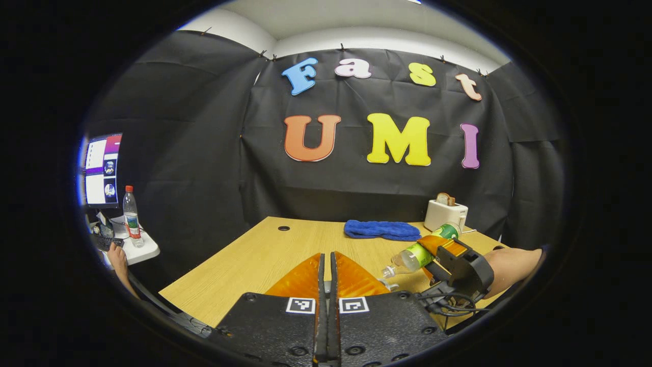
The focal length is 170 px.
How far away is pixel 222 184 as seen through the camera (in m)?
0.736

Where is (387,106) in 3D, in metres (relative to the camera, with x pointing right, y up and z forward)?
(0.334, 0.485, 0.720)

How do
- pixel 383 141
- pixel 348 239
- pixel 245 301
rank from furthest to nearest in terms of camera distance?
1. pixel 383 141
2. pixel 348 239
3. pixel 245 301

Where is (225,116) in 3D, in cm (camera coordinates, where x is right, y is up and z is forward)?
(-55.5, 44.6, 70.6)

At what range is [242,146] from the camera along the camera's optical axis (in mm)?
824

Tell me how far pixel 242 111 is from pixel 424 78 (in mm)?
1139

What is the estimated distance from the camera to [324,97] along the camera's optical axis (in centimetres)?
80.5

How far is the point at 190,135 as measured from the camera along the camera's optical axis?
21.40 inches

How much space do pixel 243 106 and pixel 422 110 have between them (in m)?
1.040

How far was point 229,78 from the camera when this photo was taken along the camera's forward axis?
65.6 cm

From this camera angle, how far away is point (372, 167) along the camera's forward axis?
0.746 m

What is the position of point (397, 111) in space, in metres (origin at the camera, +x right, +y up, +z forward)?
(0.380, 0.449, 0.708)

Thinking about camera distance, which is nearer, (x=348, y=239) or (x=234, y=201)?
(x=348, y=239)

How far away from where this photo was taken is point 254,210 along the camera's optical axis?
86.3 cm

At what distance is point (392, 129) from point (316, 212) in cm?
61.5

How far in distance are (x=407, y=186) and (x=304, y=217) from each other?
54.3 centimetres

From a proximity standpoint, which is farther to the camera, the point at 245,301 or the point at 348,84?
the point at 348,84

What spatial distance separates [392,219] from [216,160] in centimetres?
95.5

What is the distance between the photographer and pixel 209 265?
306 millimetres

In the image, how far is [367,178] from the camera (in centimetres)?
74.9

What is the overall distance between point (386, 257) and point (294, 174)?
60.7 cm

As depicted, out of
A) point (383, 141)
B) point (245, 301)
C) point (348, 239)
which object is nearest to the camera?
point (245, 301)
